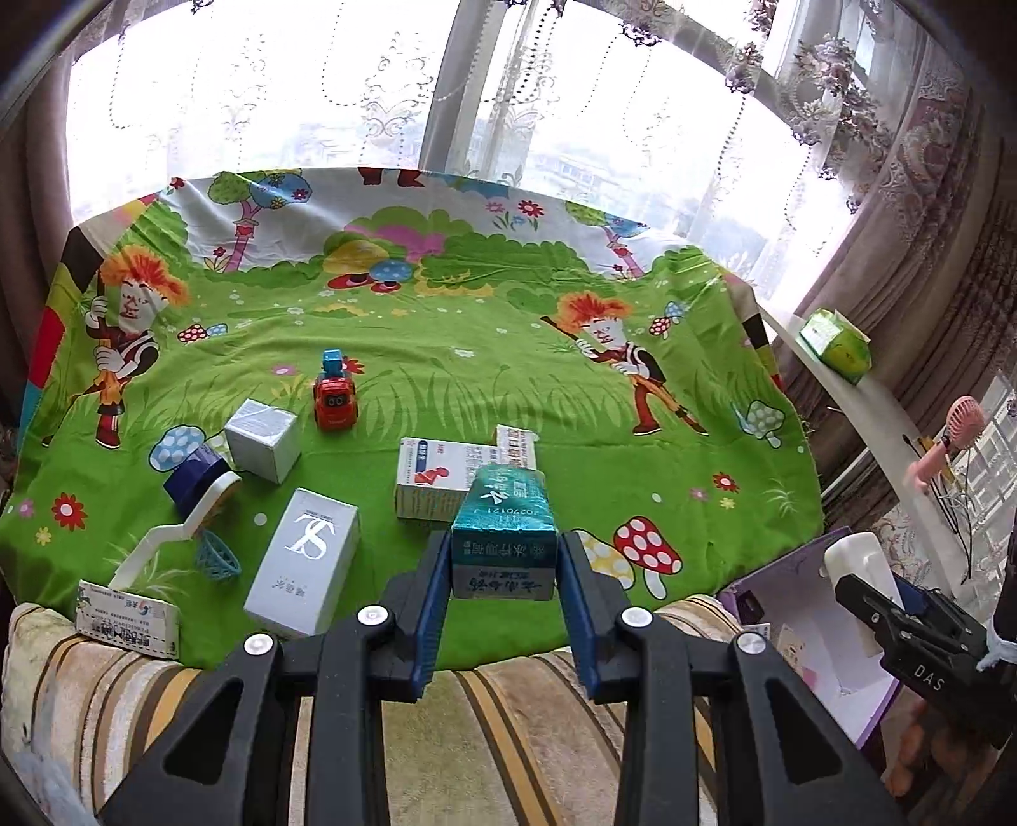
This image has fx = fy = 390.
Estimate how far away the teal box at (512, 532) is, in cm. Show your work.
True size ≈ 3.1 cm
Endpoints: (451, 530), (558, 534)
Apparent size = √((558 − 451)² + (534 − 530)²) = 107 px
Depth = focal length × true size / apparent size = 390 × 3.1 / 107 = 11.3 cm
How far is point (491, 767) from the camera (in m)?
0.11
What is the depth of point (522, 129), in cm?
49.4
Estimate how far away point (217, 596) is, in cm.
17.8
